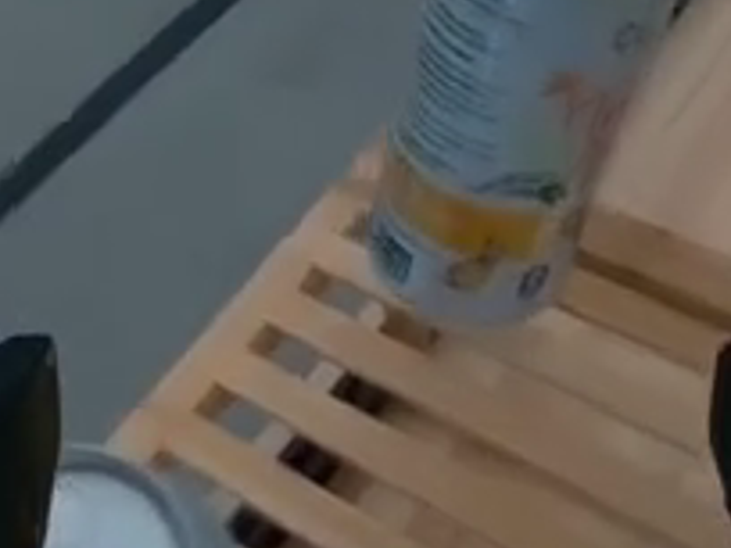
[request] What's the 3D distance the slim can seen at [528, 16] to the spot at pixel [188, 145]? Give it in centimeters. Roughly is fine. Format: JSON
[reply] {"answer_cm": 165}
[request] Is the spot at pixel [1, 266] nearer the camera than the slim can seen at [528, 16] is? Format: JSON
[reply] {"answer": false}
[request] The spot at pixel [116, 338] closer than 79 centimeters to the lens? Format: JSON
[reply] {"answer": false}
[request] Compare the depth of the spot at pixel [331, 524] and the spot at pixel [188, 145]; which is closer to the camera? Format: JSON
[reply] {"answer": "spot at pixel [331, 524]"}
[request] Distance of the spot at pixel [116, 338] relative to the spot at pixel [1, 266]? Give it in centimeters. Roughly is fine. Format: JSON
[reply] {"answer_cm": 24}
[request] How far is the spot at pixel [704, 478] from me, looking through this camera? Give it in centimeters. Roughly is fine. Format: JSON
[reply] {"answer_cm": 33}
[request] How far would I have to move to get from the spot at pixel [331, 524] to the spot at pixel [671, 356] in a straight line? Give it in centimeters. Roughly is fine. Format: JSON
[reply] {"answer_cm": 12}
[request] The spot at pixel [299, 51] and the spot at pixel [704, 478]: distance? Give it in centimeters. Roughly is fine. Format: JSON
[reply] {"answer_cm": 172}
